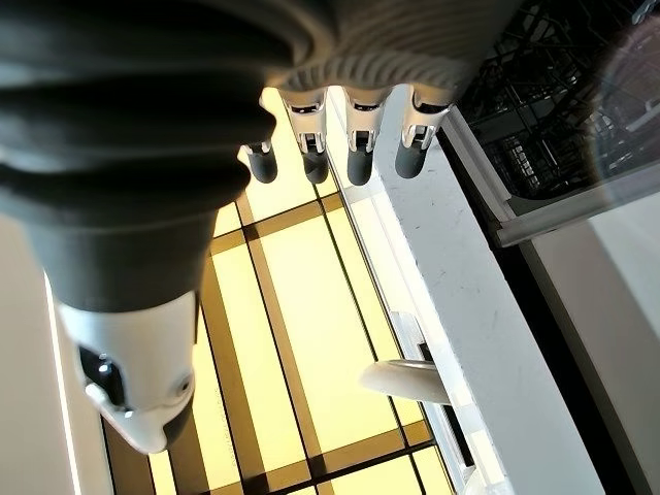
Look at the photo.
Estimate depth: the spot at pixel (517, 446). No need to be exact.
Answer:
About 4 inches from the camera.
Determine whether the spot at pixel (570, 457) or the spot at pixel (48, 255) is closer to the camera.
Answer:
The spot at pixel (48, 255), I think.
Calculate the distance from the spot at pixel (48, 255) to the spot at pixel (112, 351). No need to be exact.
Answer:
Around 1 inch, point to point.
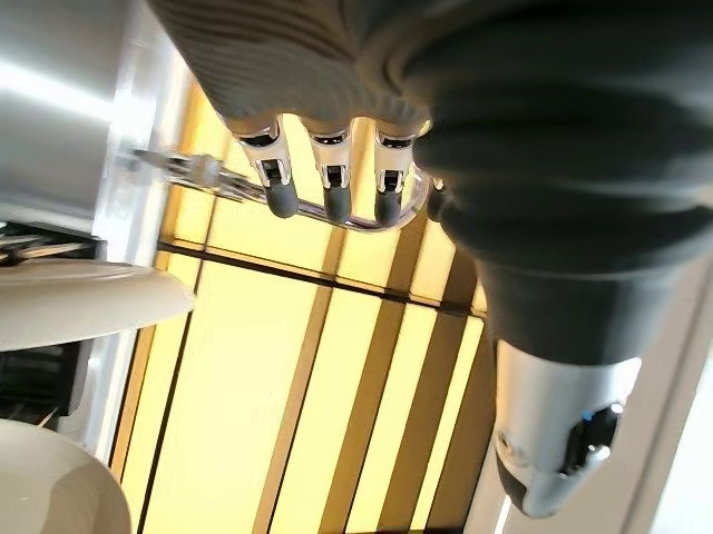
Estimate depth: the spot at pixel (54, 326). No need to be exact.
Answer:
About 7 inches from the camera.
Determine whether the spot at pixel (237, 43) or the spot at pixel (338, 114) is closer to the camera.
Answer:
The spot at pixel (237, 43), I think.
Calculate the distance from the spot at pixel (338, 114) to the spot at pixel (54, 326). No need to be exact.
Answer:
Around 7 inches, point to point.
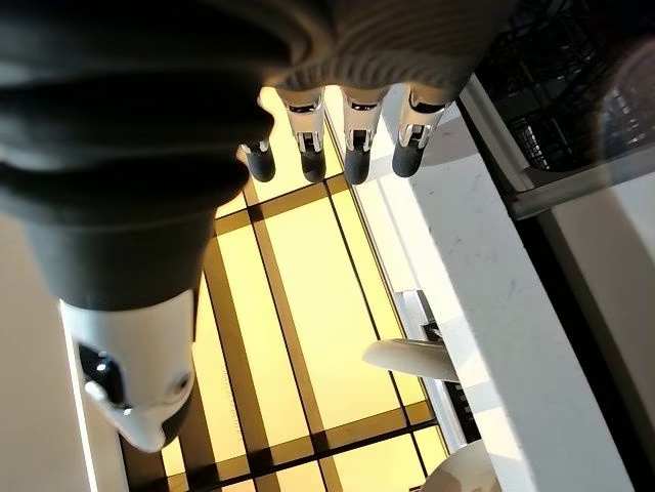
Estimate depth: the spot at pixel (535, 313). No need to be exact.
Answer:
About 4 inches from the camera.
Determine whether the spot at pixel (544, 452) or the spot at pixel (646, 242) is closer to the camera.
Answer:
The spot at pixel (544, 452), I think.
Calculate the distance from the spot at pixel (646, 242) to the spot at pixel (544, 452). No need to be exact.
Answer:
Around 4 inches, point to point.
